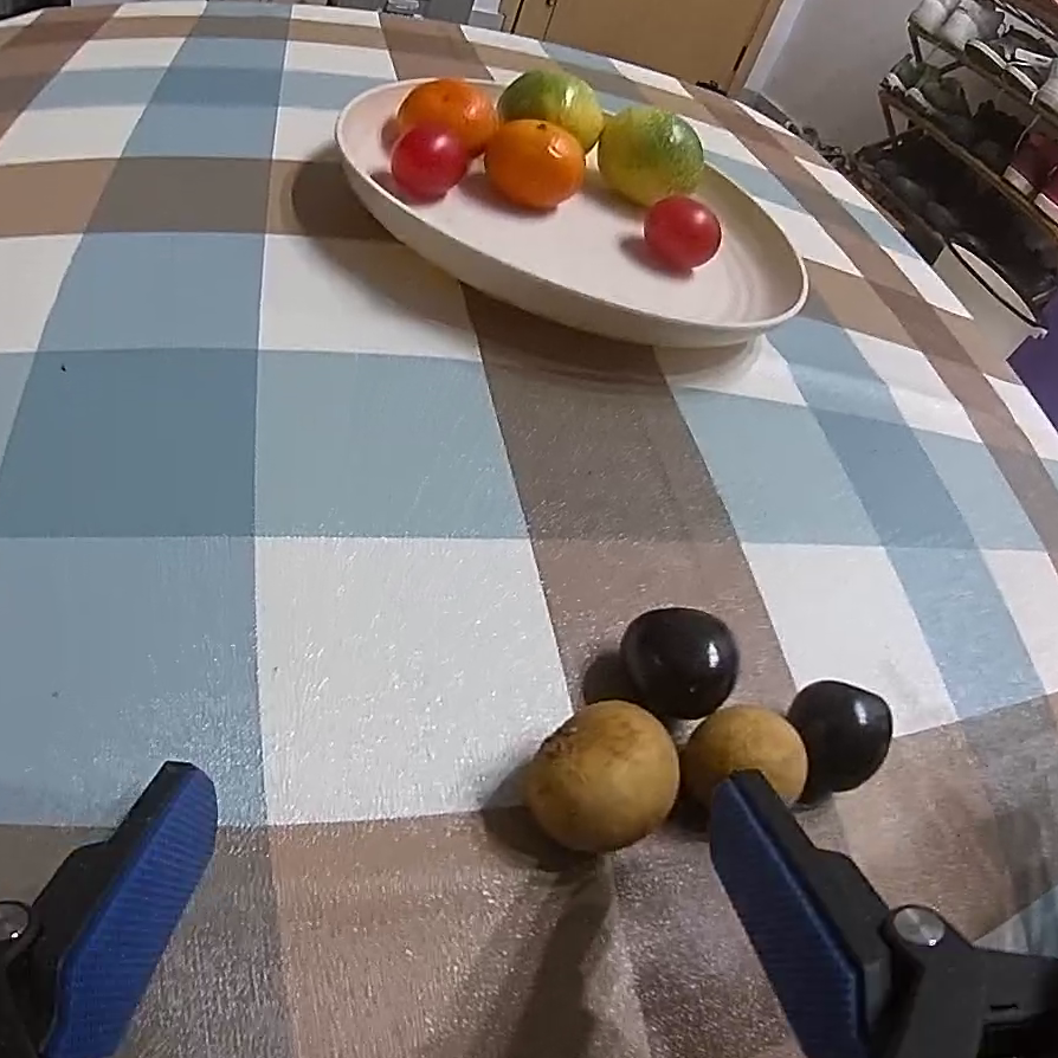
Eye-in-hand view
> Tell me how far it is between the larger yellow-brown fruit located at 602,782 and the plate located at 576,264. [inches] Reply in plain English.
The larger yellow-brown fruit located at 602,782 and the plate located at 576,264 sit about 8.1 inches from each other.
> In three-dimensional space, how far apart are the shoe rack located at 931,56 and the smaller yellow-brown fruit located at 734,740 (inches)? Reply in plain English.
A straight line from the shoe rack located at 931,56 to the smaller yellow-brown fruit located at 734,740 would be 83.0 inches long.
> Check whether the width of the larger yellow-brown fruit located at 602,782 is under 0.52 inches. (yes/no)
no
